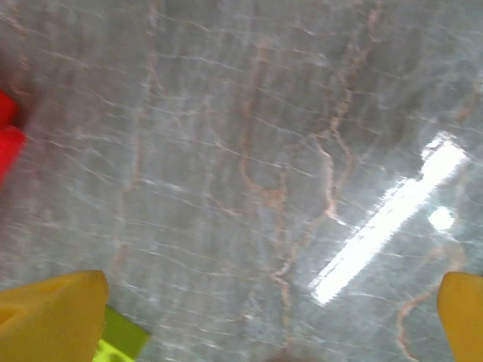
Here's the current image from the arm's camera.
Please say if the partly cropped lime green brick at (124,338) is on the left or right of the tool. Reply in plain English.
Left for the partly cropped lime green brick at (124,338).

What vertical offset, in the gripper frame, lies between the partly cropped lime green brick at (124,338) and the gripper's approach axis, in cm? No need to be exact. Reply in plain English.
The partly cropped lime green brick at (124,338) is 10cm down.

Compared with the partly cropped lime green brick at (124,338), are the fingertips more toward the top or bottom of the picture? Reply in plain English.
The fingertips are nearer the top of the picture than the partly cropped lime green brick at (124,338).

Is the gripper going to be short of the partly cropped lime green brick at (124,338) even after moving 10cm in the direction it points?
Nope.

